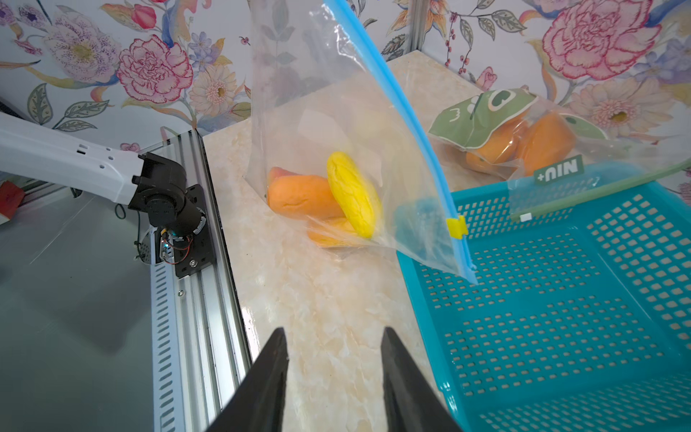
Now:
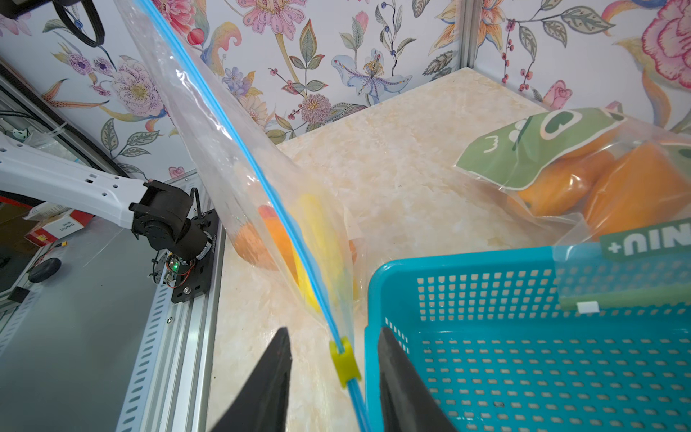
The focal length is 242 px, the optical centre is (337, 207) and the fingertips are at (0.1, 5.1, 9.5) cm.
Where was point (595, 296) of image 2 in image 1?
[529, 209]
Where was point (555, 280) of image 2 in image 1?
[506, 204]
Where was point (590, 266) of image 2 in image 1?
[526, 192]
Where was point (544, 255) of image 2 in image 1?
[502, 187]
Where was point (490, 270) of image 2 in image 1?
[469, 202]
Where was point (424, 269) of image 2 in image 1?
[427, 206]
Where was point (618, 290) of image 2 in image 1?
[540, 204]
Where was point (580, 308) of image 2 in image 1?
[522, 218]
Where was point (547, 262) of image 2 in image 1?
[503, 191]
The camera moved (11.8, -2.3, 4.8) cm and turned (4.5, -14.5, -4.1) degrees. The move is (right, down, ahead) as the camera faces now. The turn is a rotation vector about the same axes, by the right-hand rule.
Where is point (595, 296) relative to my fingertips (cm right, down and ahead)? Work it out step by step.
Same point in image 1: (529, 209)
Lens distortion: small
With the camera's turn undone = (529, 209) rotated by (-4.5, 14.5, 4.1) degrees = (658, 252)
Disparity in x = 658 − 595 = 63 px
Pixels from centre = 658 − 337 = 321 px
Depth = (focal length × move right − pixels from centre × move ahead) ÷ disparity = (242 × 11.8 − 321 × 4.8) ÷ 63 = (2855.6 − 1540.8) ÷ 63 = 1314.8 ÷ 63 = 20.9 cm
Right of the camera ≈ 22.4 cm
Down from the camera ≈ 7.3 cm
Offset = (right, down, depth) − fingertips = (22.4, 7.3, 20.9) − (0.1, 5.1, 9.5) = (22.3, 2.2, 11.4) cm
Between the fingers? no
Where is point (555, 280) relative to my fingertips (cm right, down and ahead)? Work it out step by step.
Same point in image 1: (506, 204)
Lens distortion: small
With the camera's turn undone = (506, 204) rotated by (-4.5, 14.5, 4.1) degrees = (620, 243)
Disparity in x = 620 − 555 = 65 px
Pixels from centre = 620 − 337 = 283 px
Depth = (focal length × move right − pixels from centre × move ahead) ÷ disparity = (242 × 11.8 − 283 × 4.8) ÷ 65 = (2855.6 − 1358.4) ÷ 65 = 1497.2 ÷ 65 = 23.0 cm
Right of the camera ≈ 20.8 cm
Down from the camera ≈ 6.6 cm
Offset = (right, down, depth) − fingertips = (20.8, 6.6, 23.0) − (0.1, 5.1, 9.5) = (20.7, 1.5, 13.5) cm
Between the fingers? no
